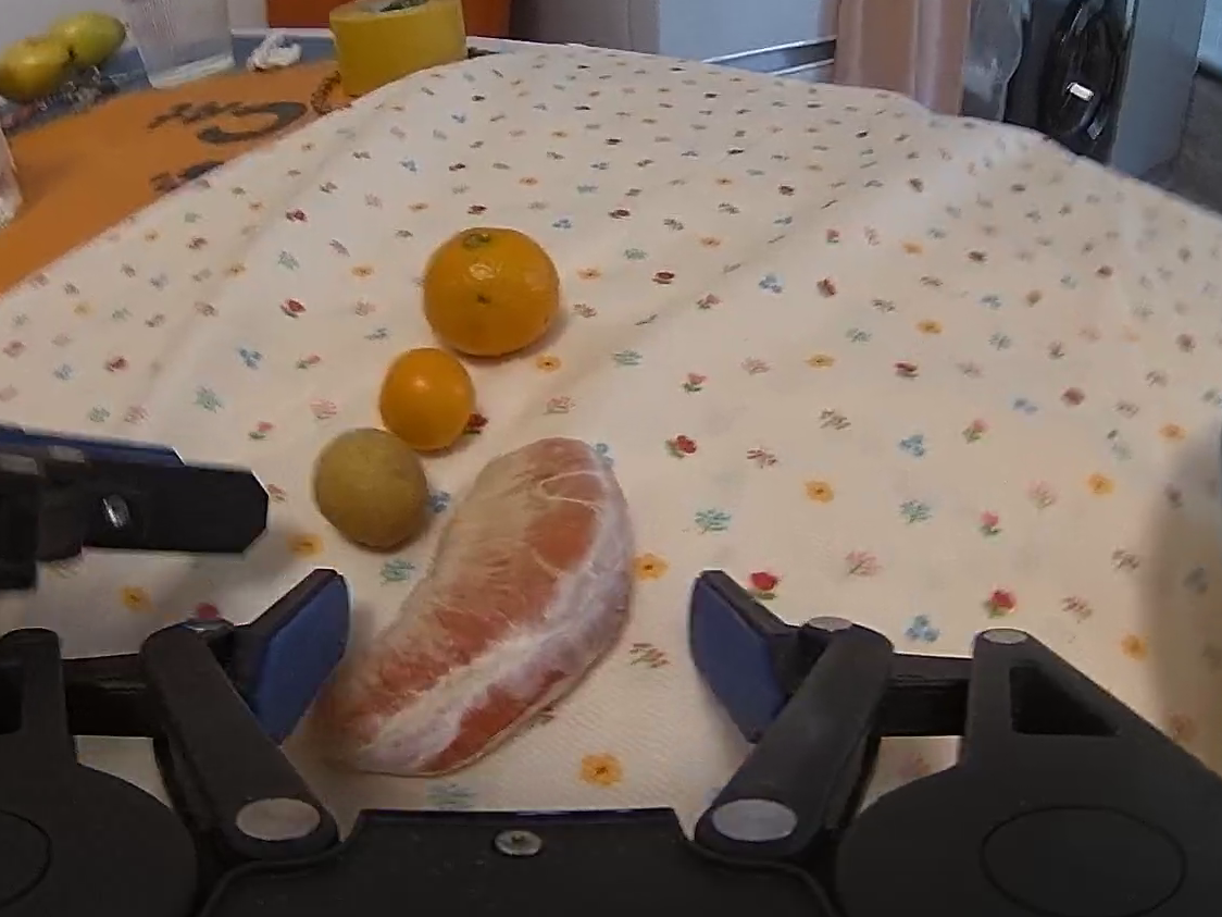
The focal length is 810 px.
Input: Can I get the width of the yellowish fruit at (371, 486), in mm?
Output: 26 mm
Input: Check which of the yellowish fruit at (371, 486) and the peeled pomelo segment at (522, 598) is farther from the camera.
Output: the yellowish fruit
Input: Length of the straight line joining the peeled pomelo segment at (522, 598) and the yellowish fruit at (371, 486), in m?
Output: 0.046 m
